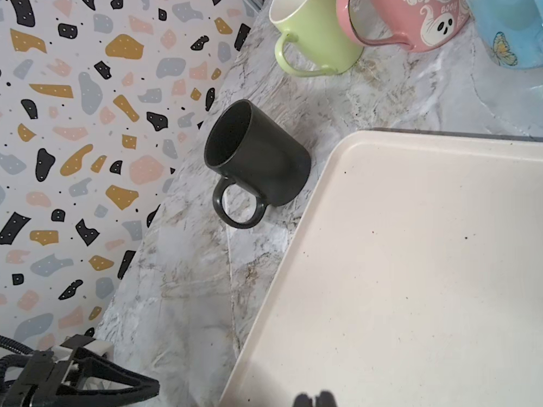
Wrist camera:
For this photo, is the point at (49, 127) or the point at (328, 400) closer to the camera? point at (328, 400)
please estimate depth for the point at (486, 346)
Measure in inches. No need to be exact. Digits only. 9
Give me the depth of the point at (259, 11). Measure in inches. No need to be exact. Digits only. 32
Is the point at (382, 174) farther from the camera than the point at (200, 249)? No.
Straight-line distance, the point at (382, 174) to the point at (200, 249), in inches? No need to be exact. Digits only. 12
Along the viewing direction, how far away is the point at (221, 273), in inches? No need to be exact. Digits only. 19
how far away is the point at (49, 127) from the point at (328, 400)
Measure in inches. No need to be exact. Digits only. 28
